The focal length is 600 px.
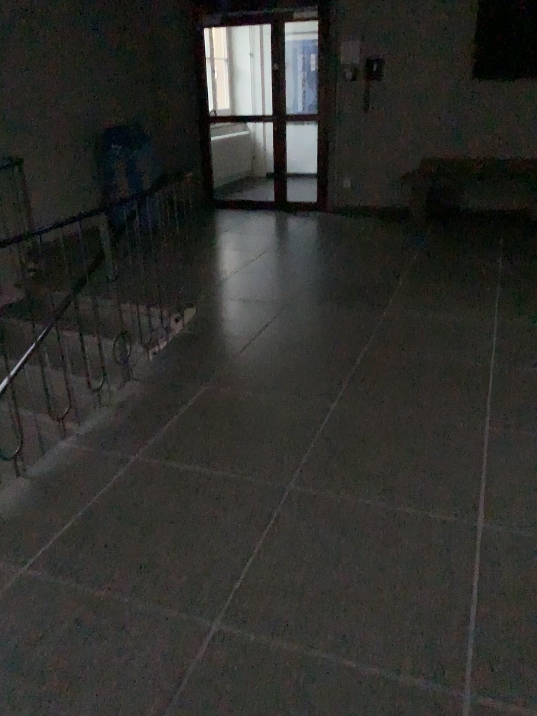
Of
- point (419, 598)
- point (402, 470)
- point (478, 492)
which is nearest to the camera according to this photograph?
point (419, 598)

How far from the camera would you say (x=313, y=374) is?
3156 millimetres

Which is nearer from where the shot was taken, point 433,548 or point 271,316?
point 433,548

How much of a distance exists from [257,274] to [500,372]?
230 centimetres

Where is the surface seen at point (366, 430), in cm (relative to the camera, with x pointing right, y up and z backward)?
(44, -36, -264)

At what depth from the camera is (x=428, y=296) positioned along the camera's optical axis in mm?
4238

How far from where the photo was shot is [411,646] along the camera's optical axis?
1607mm

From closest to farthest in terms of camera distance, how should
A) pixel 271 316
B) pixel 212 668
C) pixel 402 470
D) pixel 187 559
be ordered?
1. pixel 212 668
2. pixel 187 559
3. pixel 402 470
4. pixel 271 316

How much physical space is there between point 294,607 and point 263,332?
215 cm

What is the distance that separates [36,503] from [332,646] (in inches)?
49.1

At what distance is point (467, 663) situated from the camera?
1552 millimetres

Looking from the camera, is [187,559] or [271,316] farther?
[271,316]

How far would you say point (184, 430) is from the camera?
2682 mm

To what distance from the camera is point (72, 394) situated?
363cm

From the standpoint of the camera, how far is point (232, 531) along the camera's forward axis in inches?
81.1

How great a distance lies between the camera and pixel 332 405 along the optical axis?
9.36 ft

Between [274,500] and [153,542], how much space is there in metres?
0.46

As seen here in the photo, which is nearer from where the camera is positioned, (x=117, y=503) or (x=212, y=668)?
(x=212, y=668)

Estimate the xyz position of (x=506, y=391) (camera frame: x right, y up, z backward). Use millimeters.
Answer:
(1178, -204, -2936)

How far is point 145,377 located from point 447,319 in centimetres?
196

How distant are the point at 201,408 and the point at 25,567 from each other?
1.12 m

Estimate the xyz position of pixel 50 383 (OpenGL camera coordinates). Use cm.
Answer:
(-136, -21, -374)

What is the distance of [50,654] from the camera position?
1626 millimetres
